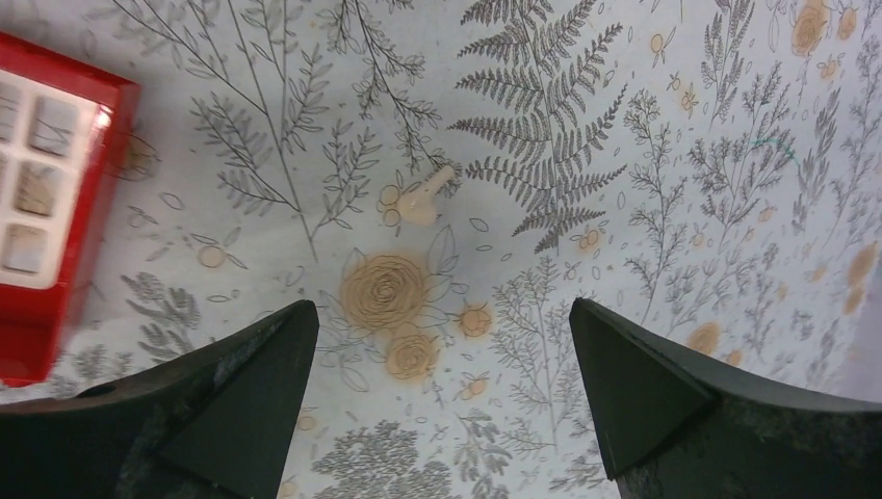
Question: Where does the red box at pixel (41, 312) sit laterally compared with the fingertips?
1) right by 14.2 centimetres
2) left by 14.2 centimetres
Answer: 2) left by 14.2 centimetres

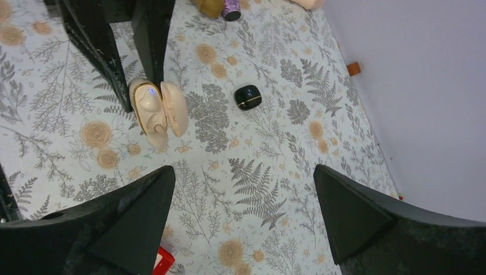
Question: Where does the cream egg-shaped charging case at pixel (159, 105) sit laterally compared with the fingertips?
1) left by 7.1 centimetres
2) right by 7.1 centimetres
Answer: 1) left by 7.1 centimetres

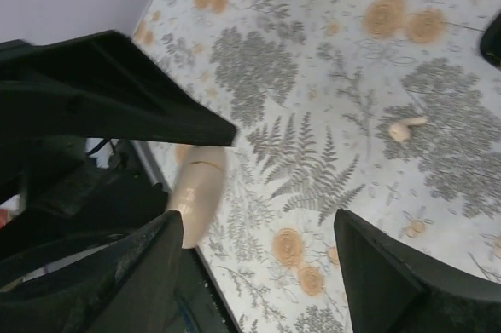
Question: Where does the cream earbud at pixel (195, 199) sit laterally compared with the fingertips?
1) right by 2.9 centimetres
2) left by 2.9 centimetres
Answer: 2) left by 2.9 centimetres

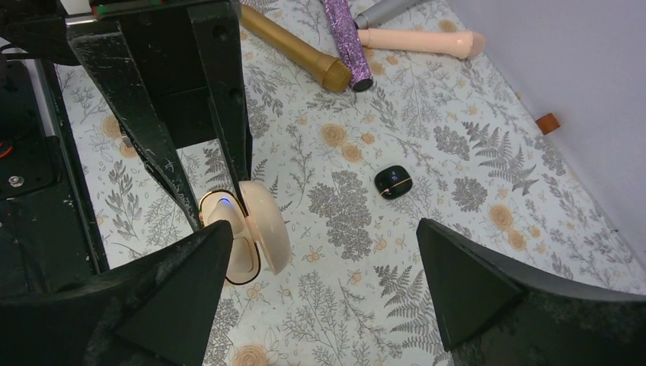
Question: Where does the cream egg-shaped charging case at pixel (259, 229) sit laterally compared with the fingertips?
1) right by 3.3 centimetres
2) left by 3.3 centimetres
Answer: 2) left by 3.3 centimetres

